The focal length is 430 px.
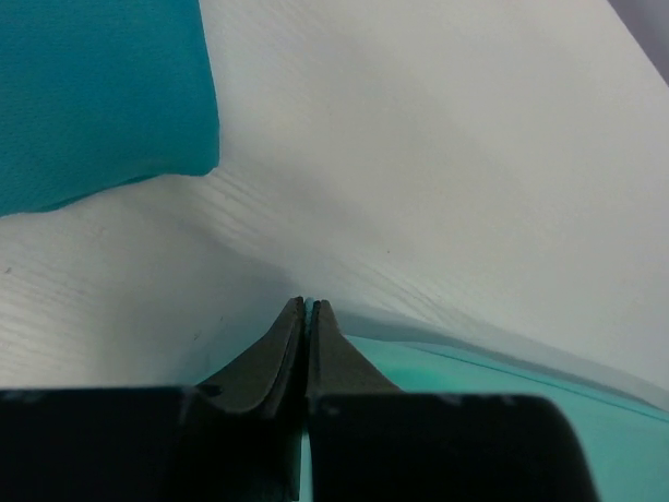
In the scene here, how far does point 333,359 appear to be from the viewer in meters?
0.091

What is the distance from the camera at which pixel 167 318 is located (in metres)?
0.167

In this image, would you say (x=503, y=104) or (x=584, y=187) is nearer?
(x=503, y=104)

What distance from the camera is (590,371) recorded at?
27.4 centimetres

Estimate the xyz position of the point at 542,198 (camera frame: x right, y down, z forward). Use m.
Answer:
(0.112, -0.028, 0.232)

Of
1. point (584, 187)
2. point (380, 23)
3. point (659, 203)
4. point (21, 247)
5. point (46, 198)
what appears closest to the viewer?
point (46, 198)

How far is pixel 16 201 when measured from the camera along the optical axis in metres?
0.119

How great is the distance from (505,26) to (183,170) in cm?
16.5

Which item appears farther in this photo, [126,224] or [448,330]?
[448,330]

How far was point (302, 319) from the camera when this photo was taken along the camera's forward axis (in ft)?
0.401

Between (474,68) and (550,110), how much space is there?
53 millimetres

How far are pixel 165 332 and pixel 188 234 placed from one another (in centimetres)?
4.0

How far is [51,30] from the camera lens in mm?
115

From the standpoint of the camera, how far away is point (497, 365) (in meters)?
0.239

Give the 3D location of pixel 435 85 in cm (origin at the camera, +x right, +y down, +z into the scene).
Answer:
(4.6, -7.5, 19.5)

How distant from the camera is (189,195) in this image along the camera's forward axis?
0.534 feet

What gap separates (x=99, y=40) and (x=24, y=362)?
0.114m

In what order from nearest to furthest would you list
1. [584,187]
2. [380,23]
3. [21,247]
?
[21,247]
[380,23]
[584,187]

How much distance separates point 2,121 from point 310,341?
10.2 cm

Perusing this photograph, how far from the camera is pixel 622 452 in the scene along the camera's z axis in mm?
297

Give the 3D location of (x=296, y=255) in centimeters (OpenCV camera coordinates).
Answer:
(-1.6, 0.2, 18.4)

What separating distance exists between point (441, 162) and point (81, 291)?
0.161 metres

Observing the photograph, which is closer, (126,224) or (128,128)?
(128,128)
